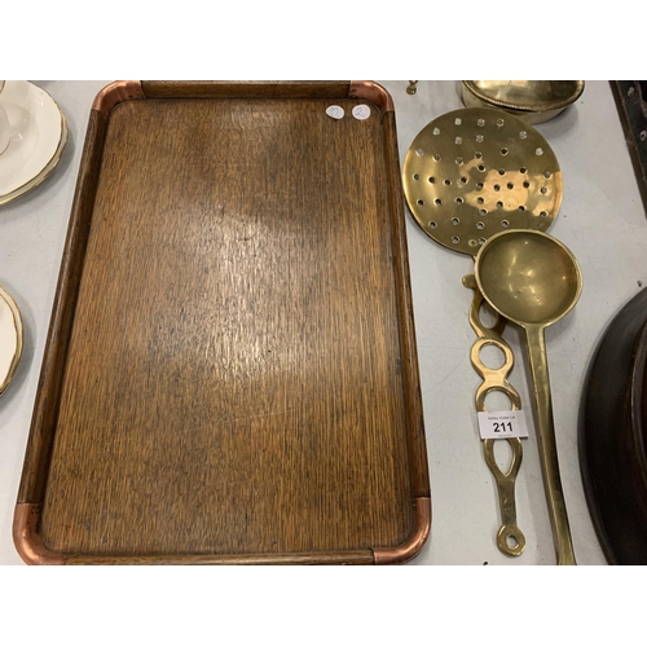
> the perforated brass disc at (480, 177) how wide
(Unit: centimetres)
18.9 cm
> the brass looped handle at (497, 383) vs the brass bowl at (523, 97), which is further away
the brass bowl
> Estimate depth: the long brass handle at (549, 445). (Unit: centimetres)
80.6 cm
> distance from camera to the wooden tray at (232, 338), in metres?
0.841 m
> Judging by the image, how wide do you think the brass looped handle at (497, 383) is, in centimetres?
4.5 cm
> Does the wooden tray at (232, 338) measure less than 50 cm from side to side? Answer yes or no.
yes
